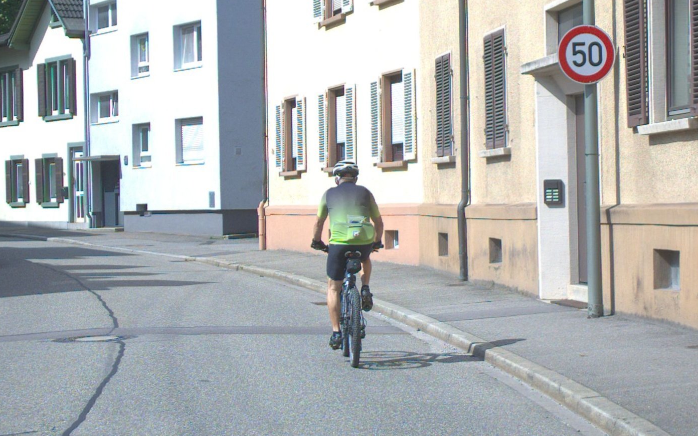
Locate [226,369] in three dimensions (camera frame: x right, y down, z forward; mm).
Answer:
(-1044, 1280, 14651)

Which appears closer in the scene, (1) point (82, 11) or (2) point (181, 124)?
(2) point (181, 124)

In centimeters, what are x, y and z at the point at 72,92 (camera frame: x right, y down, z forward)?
(-963, -434, 5971)

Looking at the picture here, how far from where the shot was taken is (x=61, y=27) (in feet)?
197

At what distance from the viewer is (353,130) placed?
33.5 metres

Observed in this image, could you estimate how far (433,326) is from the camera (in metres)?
18.7

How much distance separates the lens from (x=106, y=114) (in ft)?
186

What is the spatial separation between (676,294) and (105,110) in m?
42.6

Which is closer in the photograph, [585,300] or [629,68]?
[629,68]

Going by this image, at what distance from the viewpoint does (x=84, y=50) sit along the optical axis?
191 feet

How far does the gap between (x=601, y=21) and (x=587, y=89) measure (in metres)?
1.19

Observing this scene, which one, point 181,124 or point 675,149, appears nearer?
point 675,149

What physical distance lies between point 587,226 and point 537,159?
161cm

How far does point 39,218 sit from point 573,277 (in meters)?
43.8

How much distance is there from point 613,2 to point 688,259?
319cm

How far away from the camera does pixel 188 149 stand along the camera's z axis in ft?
170

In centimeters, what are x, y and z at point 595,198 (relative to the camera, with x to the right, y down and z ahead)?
(289, -23, 2020)

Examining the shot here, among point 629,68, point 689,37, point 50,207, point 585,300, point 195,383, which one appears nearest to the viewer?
point 195,383

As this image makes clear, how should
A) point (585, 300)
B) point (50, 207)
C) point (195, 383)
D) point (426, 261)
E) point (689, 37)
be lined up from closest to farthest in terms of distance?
point (195, 383) < point (689, 37) < point (585, 300) < point (426, 261) < point (50, 207)

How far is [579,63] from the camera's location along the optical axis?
17237mm

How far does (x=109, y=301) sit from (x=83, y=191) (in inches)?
1407

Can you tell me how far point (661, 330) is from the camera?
16.1 m

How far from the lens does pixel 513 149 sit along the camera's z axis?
2228 centimetres
